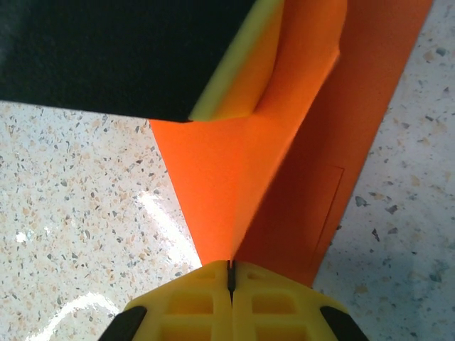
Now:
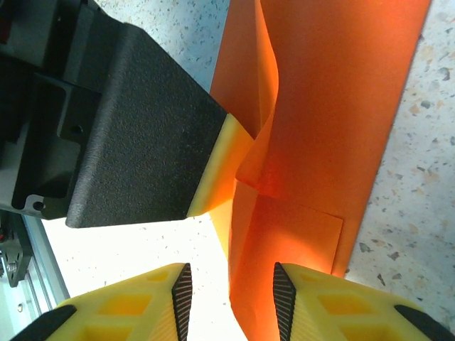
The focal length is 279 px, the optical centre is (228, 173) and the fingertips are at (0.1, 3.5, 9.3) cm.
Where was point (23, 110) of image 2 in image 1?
out of view
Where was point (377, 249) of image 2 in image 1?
[375, 203]
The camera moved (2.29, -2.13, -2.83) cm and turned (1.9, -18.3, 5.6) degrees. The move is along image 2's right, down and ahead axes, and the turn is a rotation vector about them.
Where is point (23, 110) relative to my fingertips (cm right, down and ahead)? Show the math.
Same point in image 1: out of view, so can't triangulate
Depth ~ 7.4 cm
Right of the camera = (x - centre x) * depth / focal length = (23 - 228) * 7.4 / 279 = -5.4 cm
Down from the camera = (y - centre y) * depth / focal length = (110 - 173) * 7.4 / 279 = -1.7 cm
Offset = (right, down, depth) - fingertips = (-5.4, -1.7, 7.4) - (0.1, 3.5, 9.3) = (-5.5, -5.2, -1.9) cm
If I closed now, would that point be between the fingertips? no
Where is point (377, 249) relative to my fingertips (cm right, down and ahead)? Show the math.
Same point in image 1: (375, 203)
Lens distortion: small
With the camera's turn undone = (375, 203) rotated by (-1.9, 18.3, -5.6) degrees = (522, 198)
Parallax in x = 522 - 377 = 145 px
Pixels from centre = 522 - 228 = 294 px
Depth = (focal length * move right - pixels from centre * move ahead) / parallax = (279 * 2.29 - 294 * (-2.83)) / 145 = (638.91 - (-832.02)) / 145 = 1470.93 / 145 = 10.1 cm
Right of the camera = (x - centre x) * depth / focal length = (377 - 228) * 10.1 / 279 = 5.4 cm
Down from the camera = (y - centre y) * depth / focal length = (249 - 173) * 10.1 / 279 = 2.8 cm
Offset = (right, down, depth) - fingertips = (5.4, 2.8, 10.1) - (0.1, 3.5, 9.3) = (5.3, -0.7, 0.8) cm
If I closed now, would that point be between the fingertips? no
